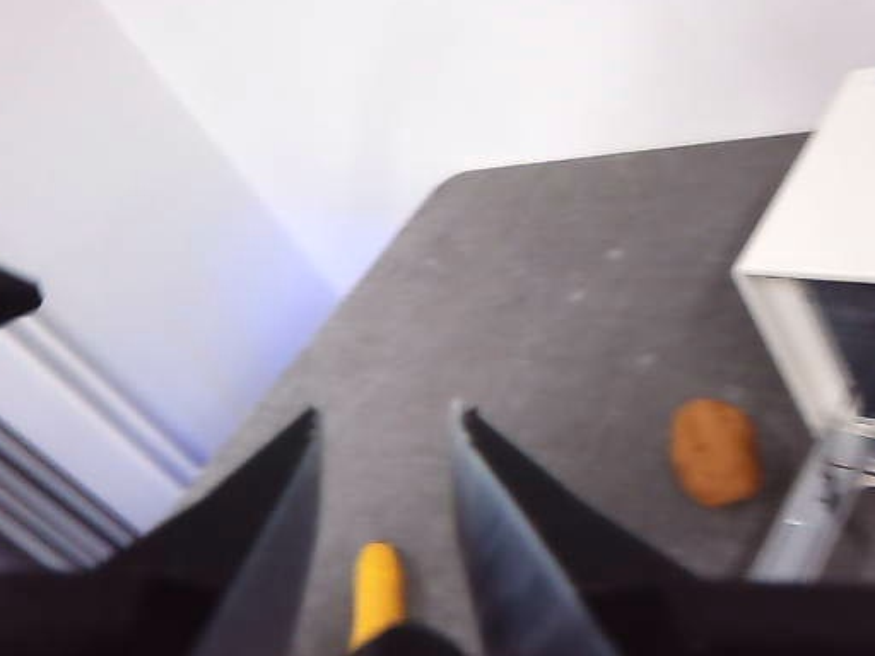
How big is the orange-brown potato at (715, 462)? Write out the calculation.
Physical span ≈ 7.9 cm
Edge pixels: (706, 399), (723, 507)
Span in pixels = √((723 − 706)² + (507 − 399)²) = 109 px
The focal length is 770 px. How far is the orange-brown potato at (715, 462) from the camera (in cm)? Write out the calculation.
Distance = focal length × physical span / span in pixels = 770 × 7.9 / 109 = 55.8 cm
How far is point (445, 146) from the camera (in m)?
1.203
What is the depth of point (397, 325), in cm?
99.9
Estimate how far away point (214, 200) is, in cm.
162.7
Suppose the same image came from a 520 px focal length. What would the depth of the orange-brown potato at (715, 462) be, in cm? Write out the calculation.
Distance = focal length × physical span / span in pixels = 520 × 7.9 / 109 = 37.7 cm
